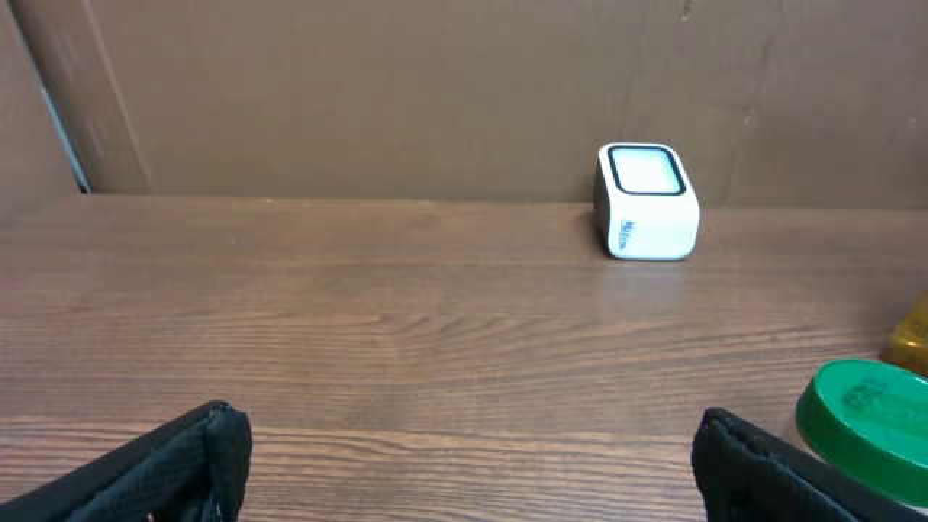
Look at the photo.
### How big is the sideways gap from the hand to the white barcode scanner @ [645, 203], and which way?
0.18m to the right

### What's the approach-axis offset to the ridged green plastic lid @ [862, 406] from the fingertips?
approximately 0.09m

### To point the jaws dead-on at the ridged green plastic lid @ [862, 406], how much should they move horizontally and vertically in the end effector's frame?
0.18m to the right, then 0.08m down

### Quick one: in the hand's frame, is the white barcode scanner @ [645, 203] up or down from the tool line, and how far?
0.08m down

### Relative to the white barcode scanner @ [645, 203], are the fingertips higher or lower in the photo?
lower

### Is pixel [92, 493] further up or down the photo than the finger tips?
down

